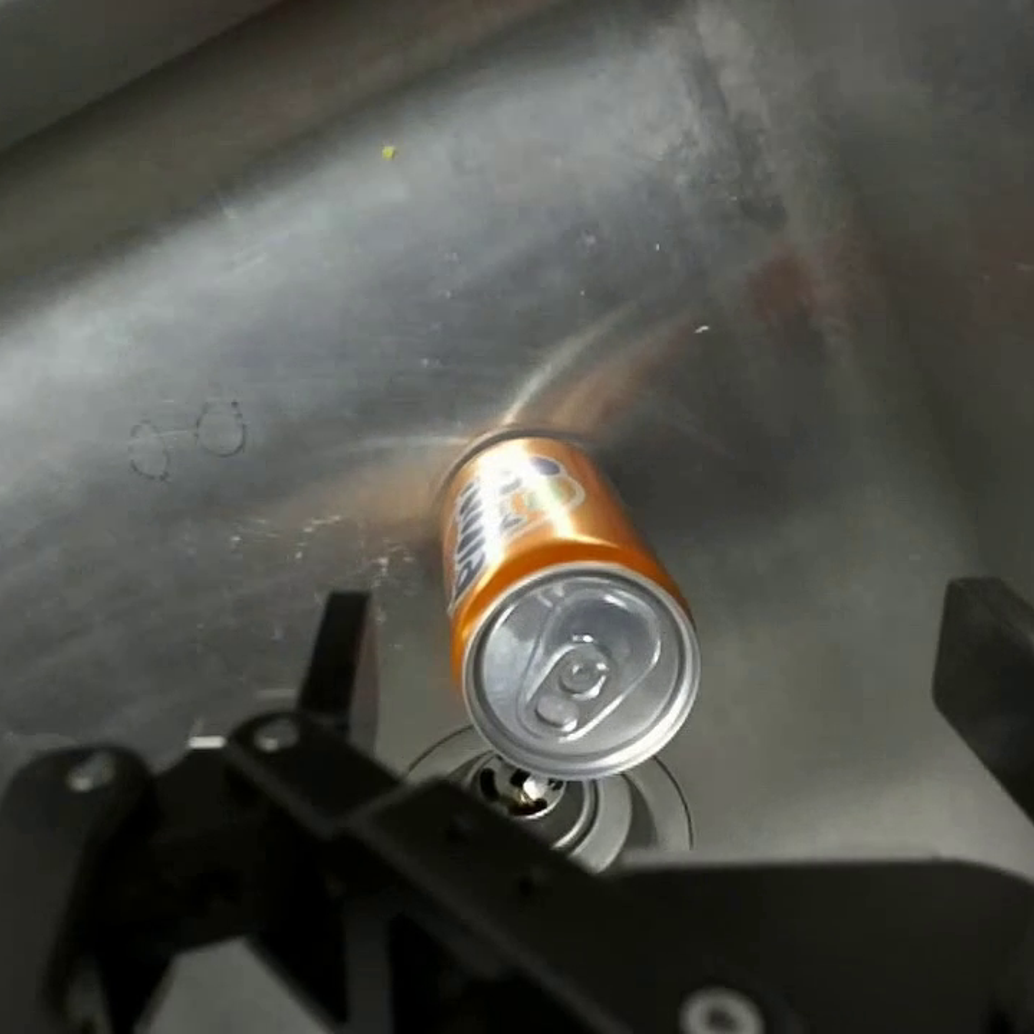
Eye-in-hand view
1. How wide does the can measure in inches?
The can: about 2.0 in.
